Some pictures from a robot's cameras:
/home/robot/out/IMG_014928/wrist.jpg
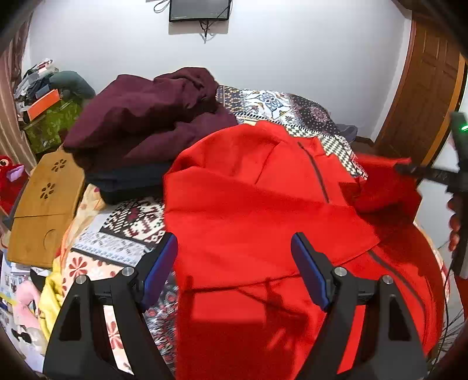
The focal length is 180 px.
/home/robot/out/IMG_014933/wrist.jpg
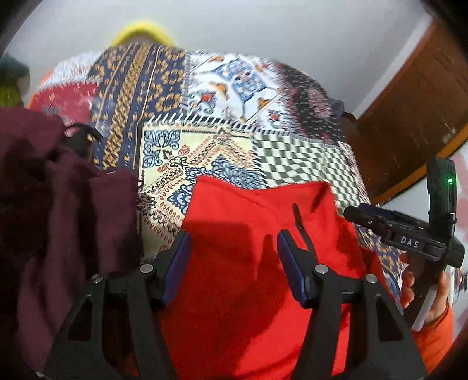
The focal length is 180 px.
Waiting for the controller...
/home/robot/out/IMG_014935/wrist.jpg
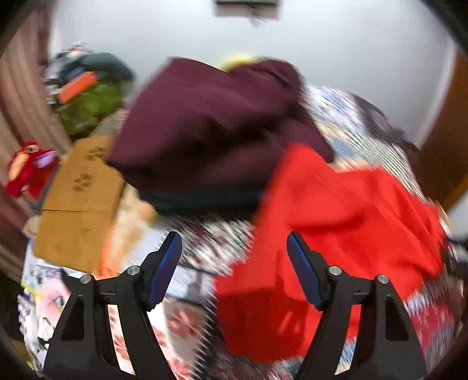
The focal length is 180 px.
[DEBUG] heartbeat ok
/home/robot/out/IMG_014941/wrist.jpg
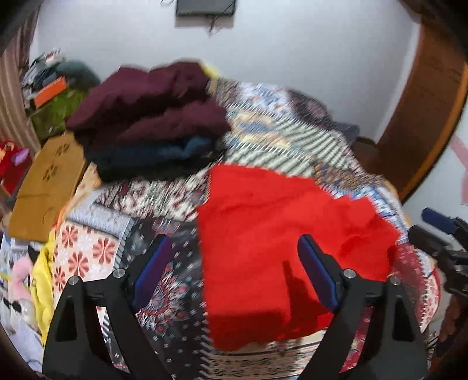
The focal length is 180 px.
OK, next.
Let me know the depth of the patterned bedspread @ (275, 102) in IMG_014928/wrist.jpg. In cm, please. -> 57.9cm
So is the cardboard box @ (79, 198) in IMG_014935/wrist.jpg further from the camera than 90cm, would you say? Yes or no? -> No
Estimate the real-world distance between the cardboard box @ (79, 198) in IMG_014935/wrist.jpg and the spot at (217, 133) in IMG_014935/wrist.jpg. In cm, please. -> 49.0cm
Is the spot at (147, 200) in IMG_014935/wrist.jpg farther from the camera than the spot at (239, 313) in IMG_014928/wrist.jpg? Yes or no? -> Yes
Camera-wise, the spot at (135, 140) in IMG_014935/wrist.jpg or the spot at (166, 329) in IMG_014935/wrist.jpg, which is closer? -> The spot at (135, 140) in IMG_014935/wrist.jpg
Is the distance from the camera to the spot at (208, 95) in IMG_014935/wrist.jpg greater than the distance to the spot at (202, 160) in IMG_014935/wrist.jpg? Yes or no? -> No
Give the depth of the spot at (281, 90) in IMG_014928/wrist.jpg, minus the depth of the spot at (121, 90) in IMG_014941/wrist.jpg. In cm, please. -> 106.4cm
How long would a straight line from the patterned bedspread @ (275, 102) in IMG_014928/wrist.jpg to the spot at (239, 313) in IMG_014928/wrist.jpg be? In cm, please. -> 62.5cm
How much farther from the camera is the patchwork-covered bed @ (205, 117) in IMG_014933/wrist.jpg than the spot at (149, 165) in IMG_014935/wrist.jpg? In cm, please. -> 9.3cm
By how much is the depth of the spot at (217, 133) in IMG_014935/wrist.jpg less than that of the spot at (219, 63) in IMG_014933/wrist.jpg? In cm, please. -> 11.8cm
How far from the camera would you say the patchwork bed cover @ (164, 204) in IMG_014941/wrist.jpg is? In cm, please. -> 27.5cm
